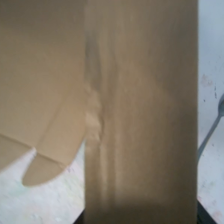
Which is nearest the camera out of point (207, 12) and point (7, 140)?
point (7, 140)
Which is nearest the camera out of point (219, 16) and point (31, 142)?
point (31, 142)
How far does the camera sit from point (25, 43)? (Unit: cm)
20.7 centimeters
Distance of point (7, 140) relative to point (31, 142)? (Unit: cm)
2.7 centimeters
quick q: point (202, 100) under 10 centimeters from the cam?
nope
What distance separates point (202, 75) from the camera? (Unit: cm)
22.9 centimeters
